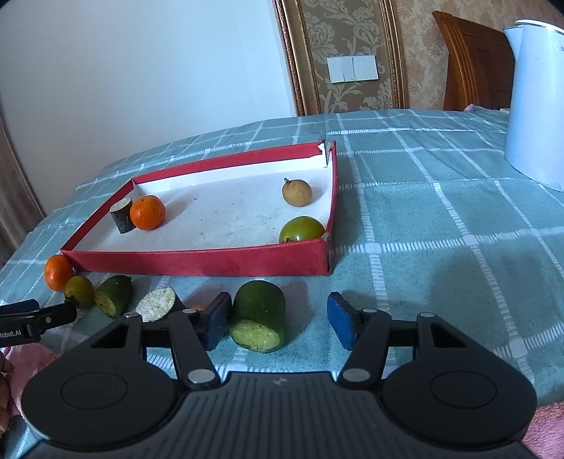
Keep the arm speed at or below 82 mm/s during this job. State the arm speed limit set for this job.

The arm speed limit is 82 mm/s.

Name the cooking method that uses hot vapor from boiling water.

Steaming

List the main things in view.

Tray, tablecloth, fruit-like pieces, chair, light blue container, wall switches, curtain, black gripper

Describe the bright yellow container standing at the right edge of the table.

The container at the right edge is light blue, not bright yellow.

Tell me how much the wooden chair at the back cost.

Can't tell from the photo.

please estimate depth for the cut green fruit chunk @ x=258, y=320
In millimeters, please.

140

